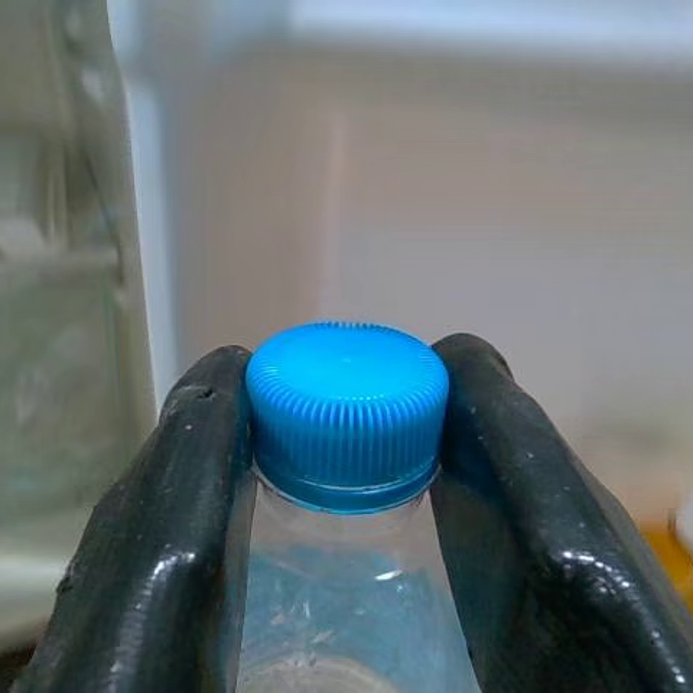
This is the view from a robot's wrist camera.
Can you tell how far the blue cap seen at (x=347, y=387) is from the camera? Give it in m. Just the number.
0.079
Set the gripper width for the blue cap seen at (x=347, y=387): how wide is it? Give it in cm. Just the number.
2.6
